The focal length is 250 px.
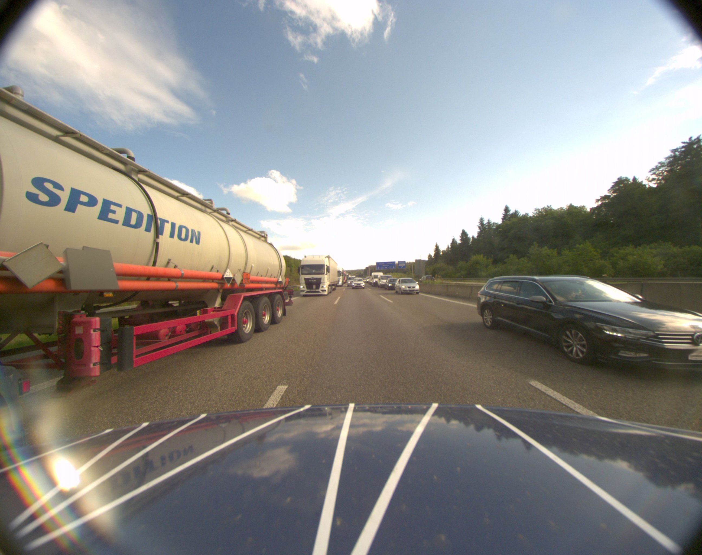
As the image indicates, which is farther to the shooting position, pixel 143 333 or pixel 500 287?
pixel 500 287

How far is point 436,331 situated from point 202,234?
6.58 meters

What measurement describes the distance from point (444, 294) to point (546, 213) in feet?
262

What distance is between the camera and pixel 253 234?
337 inches

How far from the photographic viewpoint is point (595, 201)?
6477 centimetres

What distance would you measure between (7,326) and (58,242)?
1449 mm

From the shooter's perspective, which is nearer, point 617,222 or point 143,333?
point 143,333

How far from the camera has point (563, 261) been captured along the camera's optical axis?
1404 inches

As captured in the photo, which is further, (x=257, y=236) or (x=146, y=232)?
(x=257, y=236)

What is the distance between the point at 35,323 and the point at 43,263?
990 mm

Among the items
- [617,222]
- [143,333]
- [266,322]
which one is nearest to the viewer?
[143,333]

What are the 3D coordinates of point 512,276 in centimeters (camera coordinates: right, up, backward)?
(2911, 74, -4488)

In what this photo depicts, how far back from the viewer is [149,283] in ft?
11.3

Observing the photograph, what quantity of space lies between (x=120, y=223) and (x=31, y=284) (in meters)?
1.34

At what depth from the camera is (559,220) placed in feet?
225

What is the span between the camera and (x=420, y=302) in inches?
616

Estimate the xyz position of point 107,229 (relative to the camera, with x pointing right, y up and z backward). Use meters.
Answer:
(-3.00, 0.61, -3.02)

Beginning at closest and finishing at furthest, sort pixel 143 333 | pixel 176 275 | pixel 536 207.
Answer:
1. pixel 176 275
2. pixel 143 333
3. pixel 536 207

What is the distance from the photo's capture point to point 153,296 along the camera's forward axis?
3621 millimetres

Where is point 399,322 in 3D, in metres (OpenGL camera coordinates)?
(1.71, -1.55, -8.97)

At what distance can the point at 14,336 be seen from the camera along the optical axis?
2.88 metres

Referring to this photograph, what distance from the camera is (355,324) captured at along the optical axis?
8.91 m

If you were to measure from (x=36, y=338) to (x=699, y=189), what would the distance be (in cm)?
8100
